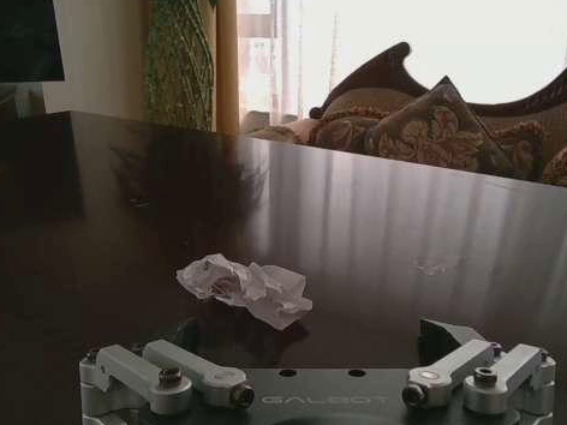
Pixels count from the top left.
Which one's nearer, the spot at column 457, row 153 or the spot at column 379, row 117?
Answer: spot at column 457, row 153
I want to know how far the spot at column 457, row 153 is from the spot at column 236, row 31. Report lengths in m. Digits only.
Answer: 1.72
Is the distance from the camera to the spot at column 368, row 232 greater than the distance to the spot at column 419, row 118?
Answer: no
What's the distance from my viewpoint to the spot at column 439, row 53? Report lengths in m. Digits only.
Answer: 2.14
